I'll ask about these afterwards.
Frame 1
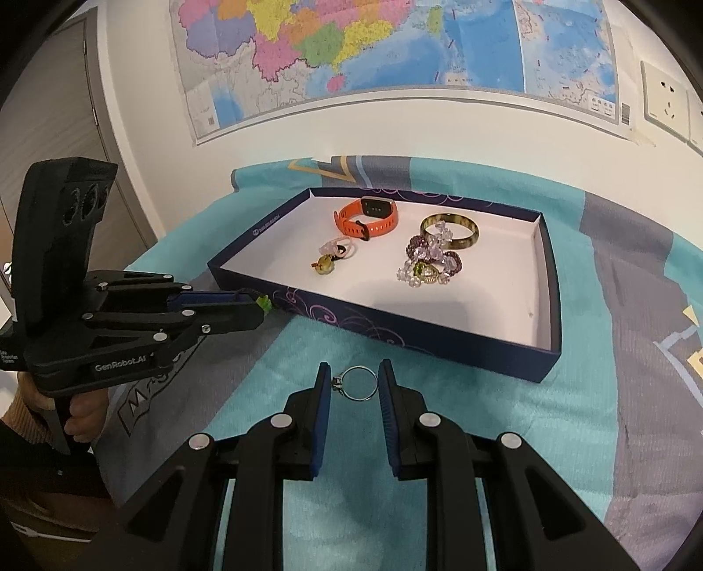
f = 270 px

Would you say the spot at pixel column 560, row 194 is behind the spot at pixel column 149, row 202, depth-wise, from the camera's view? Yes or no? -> No
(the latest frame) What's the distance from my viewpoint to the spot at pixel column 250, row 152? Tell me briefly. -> Approximately 511 mm.
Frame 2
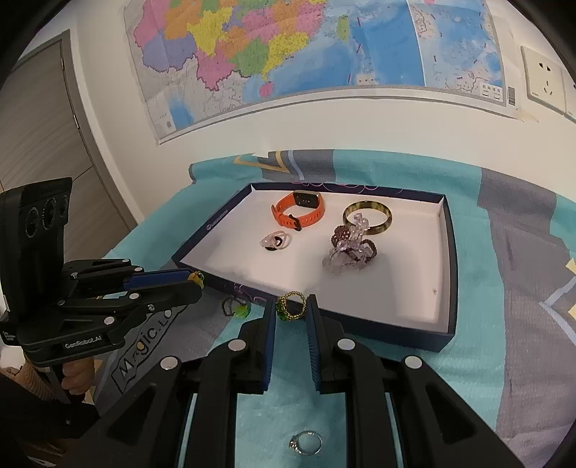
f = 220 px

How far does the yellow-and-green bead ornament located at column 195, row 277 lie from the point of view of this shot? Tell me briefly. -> 158 mm, roughly.
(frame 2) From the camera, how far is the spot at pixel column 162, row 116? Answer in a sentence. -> That's 521 mm.
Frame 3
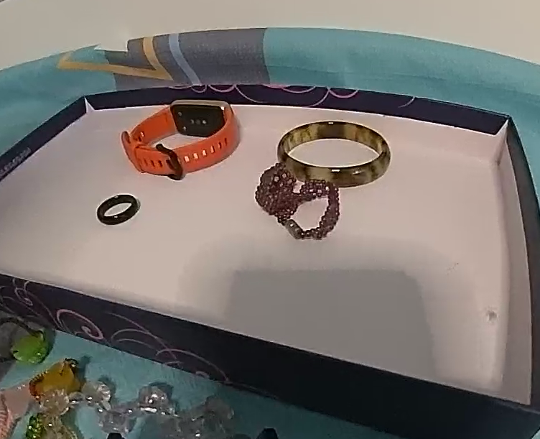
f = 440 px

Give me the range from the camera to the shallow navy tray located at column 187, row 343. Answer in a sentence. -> The shallow navy tray located at column 187, row 343 sits about 128 mm away.
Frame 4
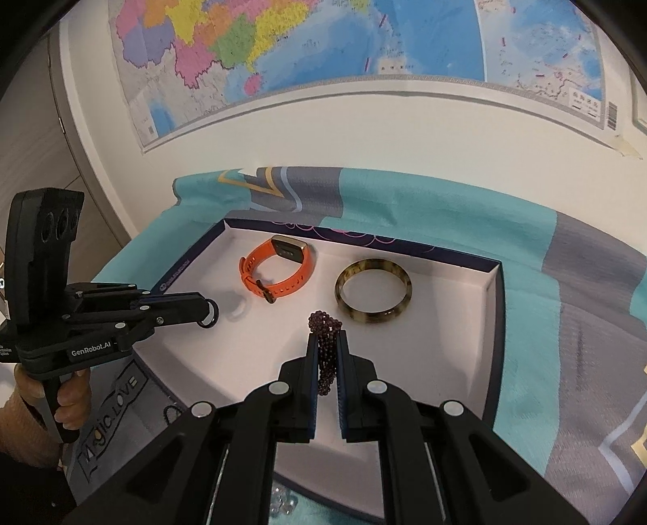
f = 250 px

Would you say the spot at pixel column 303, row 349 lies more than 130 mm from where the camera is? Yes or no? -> Yes
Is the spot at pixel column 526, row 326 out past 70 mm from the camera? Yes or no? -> Yes
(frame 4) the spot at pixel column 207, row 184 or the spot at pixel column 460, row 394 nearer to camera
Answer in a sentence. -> The spot at pixel column 460, row 394 is closer.
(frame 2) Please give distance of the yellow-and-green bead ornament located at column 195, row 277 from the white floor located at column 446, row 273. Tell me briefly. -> approx 220 mm
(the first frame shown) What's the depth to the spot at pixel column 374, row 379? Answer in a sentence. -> The depth is 163 mm.
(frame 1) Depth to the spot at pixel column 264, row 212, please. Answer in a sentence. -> The spot at pixel column 264, row 212 sits about 392 mm away.
